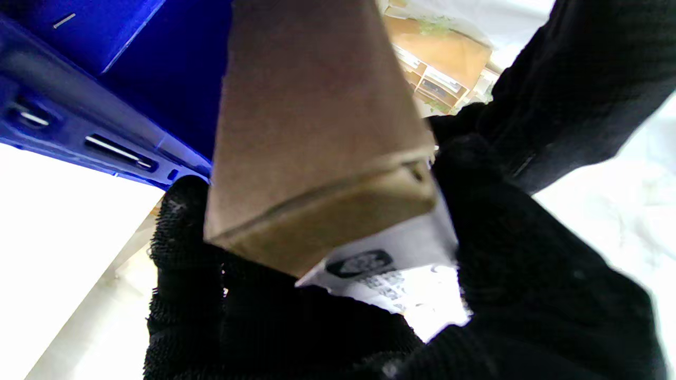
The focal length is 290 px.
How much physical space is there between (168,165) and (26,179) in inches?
7.70

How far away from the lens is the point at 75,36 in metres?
0.194

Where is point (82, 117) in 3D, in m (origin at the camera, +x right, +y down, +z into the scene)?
(-0.066, -0.020, 0.076)

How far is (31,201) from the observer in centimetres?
23.7

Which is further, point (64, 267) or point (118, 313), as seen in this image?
point (118, 313)

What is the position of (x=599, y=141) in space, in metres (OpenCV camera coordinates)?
(0.084, -0.016, 0.089)

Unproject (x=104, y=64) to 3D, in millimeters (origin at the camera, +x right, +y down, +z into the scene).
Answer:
(-177, -102, 224)

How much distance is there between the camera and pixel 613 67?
3.14 inches

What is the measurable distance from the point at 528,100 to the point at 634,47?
1.34 inches

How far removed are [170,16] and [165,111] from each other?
0.084 m

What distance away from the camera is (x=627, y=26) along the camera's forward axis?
0.247ft

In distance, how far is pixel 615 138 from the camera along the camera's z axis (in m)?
0.087

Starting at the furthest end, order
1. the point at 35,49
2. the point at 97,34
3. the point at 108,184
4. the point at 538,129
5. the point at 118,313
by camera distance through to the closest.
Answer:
the point at 118,313
the point at 108,184
the point at 97,34
the point at 538,129
the point at 35,49

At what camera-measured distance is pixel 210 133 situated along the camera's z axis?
0.758ft

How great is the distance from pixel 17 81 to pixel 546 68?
15.1cm

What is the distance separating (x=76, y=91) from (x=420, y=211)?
10.3cm

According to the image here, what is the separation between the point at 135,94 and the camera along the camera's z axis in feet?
0.747

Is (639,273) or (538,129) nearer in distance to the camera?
(538,129)

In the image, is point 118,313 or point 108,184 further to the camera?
point 118,313

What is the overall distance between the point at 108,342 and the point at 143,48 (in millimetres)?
498

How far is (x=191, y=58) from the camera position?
0.238 m

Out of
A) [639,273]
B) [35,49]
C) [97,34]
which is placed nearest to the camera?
[35,49]

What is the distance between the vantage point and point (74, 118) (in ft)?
0.241
